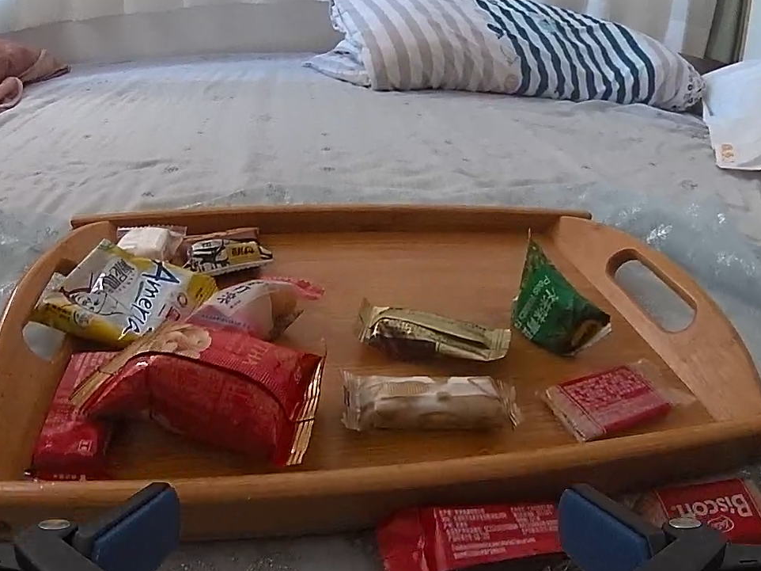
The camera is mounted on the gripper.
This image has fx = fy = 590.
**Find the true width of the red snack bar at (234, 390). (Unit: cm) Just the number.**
4.3

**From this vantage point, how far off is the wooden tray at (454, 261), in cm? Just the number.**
37.2

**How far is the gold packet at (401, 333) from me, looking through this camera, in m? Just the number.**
0.274

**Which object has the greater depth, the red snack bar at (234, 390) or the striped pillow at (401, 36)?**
striped pillow

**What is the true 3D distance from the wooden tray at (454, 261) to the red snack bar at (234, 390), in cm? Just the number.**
20.7

